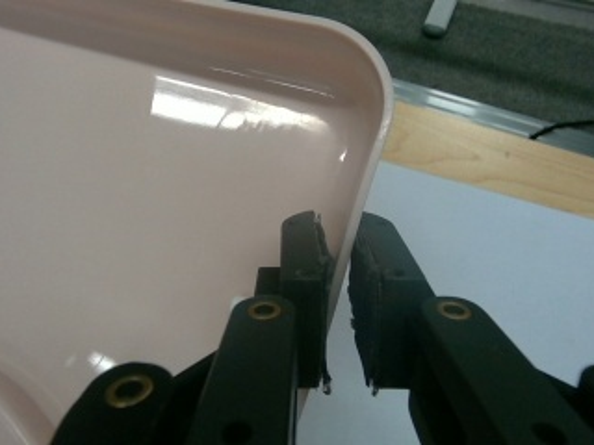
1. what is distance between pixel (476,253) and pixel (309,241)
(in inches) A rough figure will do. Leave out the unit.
8
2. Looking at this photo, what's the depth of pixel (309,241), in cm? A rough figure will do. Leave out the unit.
9
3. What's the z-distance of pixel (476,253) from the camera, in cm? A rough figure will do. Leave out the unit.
25
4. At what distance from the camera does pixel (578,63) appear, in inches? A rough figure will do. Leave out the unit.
47
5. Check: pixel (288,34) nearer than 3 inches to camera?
no
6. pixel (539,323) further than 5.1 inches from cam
yes
